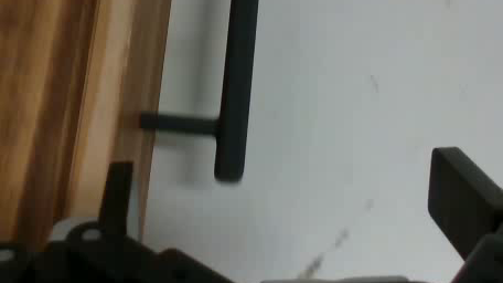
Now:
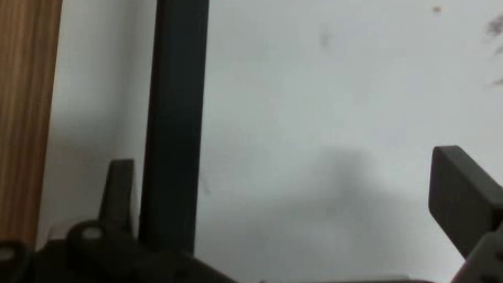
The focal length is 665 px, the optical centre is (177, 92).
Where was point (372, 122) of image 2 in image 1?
[482, 64]
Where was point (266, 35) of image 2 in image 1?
[416, 11]
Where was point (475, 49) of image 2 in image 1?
out of view
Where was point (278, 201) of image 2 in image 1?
[425, 106]
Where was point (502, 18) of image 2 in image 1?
out of view
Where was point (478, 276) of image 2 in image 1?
on the gripper
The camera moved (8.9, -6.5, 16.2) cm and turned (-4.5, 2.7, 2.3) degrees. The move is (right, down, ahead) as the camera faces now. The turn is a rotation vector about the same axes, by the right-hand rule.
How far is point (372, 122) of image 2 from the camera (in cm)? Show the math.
In image 1: (482, 64)
Lens distortion: small
Corrected for the turn = (482, 64) rotated by (4.5, -2.7, -2.3) degrees = (444, 1)
Shift in y = 1 - 122 = -121 px
Pixels from centre = 1 - 92 = -91 px
Depth = (focal length × move down - pixels from centre × move ahead) / shift = (665 × (-6.5) - (-91) × 16.2) / (-121) = (-4322.5 - (-1474.2)) / (-121) = -2848.3 / (-121) = 23.5 cm
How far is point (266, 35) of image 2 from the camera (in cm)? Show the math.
In image 1: (416, 11)
Lens distortion: small
Corrected for the turn = (416, 11) rotated by (4.5, -2.7, -2.3) degrees = (380, -50)
Shift in x = 380 - 266 = 114 px
Pixels from centre = 380 - 177 = 203 px
Depth = (focal length × move right - pixels from centre × move ahead) / shift = (665 × 8.9 - 203 × 16.2) / 114 = (5918.5 - 3288.6) / 114 = 2629.9 / 114 = 23.1 cm
